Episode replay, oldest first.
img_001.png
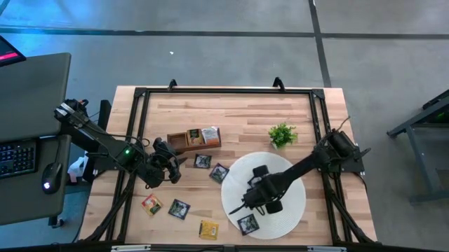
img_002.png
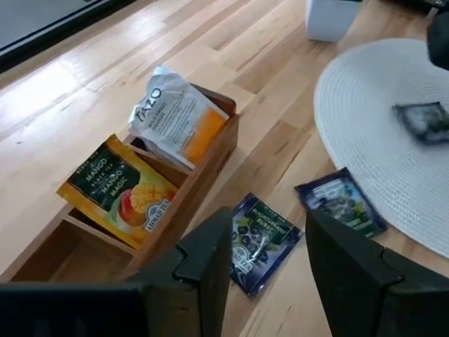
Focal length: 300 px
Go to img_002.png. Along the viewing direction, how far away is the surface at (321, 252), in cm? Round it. 9cm
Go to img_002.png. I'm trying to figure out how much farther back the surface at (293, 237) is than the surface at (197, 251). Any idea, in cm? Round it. 21cm
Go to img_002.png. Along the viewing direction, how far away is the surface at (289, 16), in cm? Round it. 51cm
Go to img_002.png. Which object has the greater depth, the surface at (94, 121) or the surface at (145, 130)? the surface at (94, 121)
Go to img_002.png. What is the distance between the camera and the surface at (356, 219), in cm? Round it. 29cm
